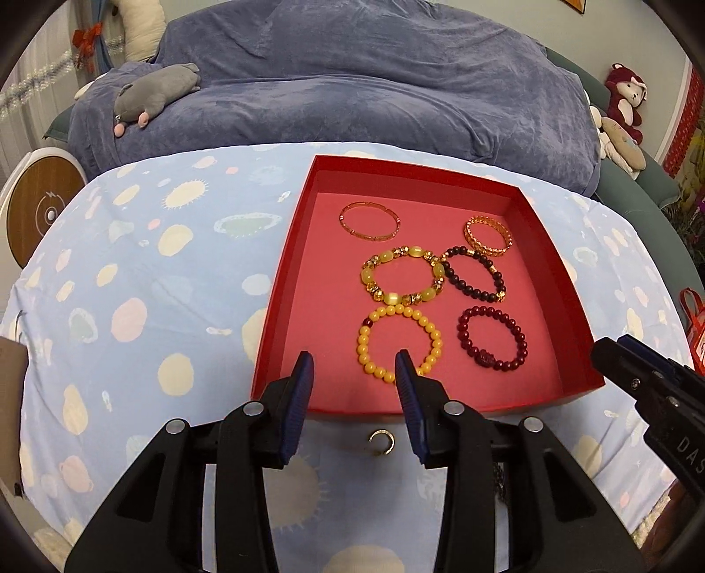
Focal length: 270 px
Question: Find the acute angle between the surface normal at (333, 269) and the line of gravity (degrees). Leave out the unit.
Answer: 1

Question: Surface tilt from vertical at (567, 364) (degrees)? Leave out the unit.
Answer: 1

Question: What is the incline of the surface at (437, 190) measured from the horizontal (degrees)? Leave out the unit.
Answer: 86

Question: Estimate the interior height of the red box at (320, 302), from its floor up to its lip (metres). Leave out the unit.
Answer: 0.044

